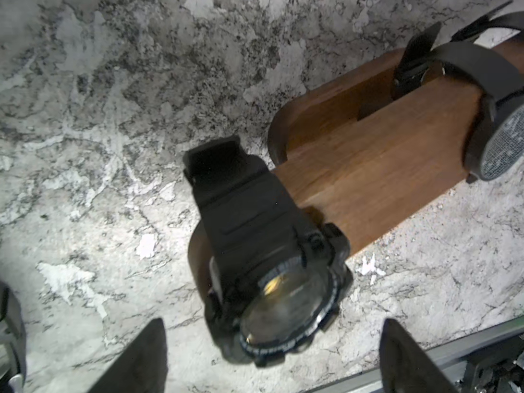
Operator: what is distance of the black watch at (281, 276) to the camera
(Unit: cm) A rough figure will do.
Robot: The black watch at (281, 276) sits about 9 centimetres away.
